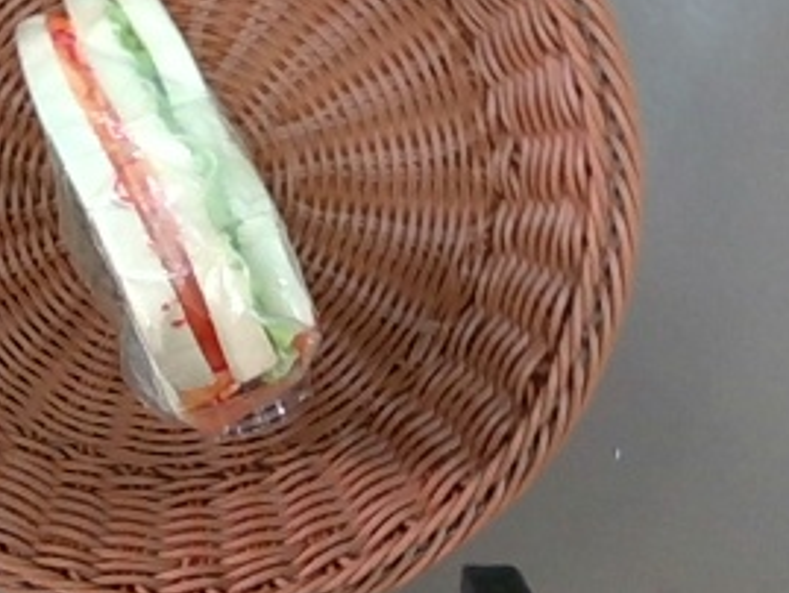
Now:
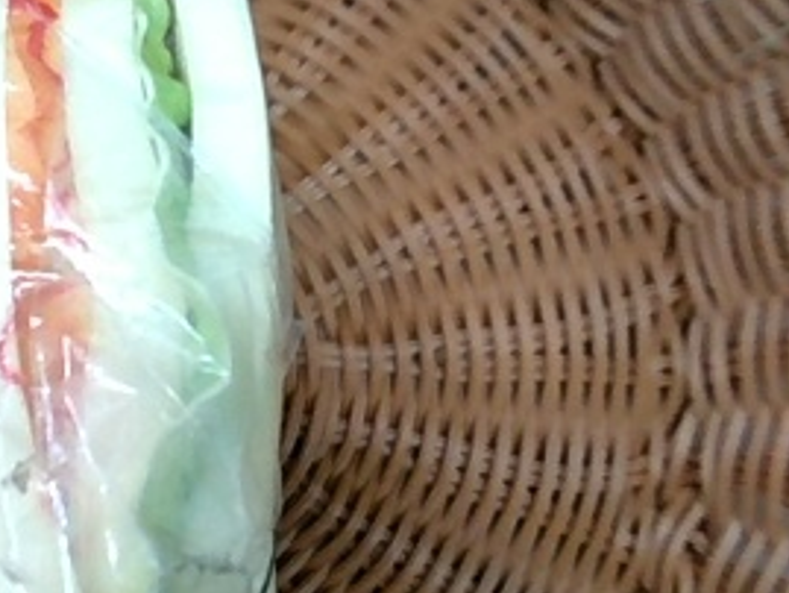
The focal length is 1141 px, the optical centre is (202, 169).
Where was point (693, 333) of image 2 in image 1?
[477, 47]
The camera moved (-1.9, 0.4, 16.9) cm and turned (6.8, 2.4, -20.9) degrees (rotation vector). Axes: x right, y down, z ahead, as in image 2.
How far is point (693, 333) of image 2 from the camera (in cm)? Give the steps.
Match in image 1: (477, 47)
Lens distortion: small
With the camera's turn undone = (477, 47) rotated by (-6.8, -2.4, 20.9) degrees = (429, 277)
Parallax in x = 429 - 693 = -264 px
Pixels from centre = 429 - 202 = 227 px
Depth = (focal length * move right - pixels from centre * move ahead) / parallax = (1141 * (-1.9) - 227 * 16.9) / (-264) = (-2167.9 - 3836.3) / (-264) = -6004.2 / (-264) = 22.7 cm
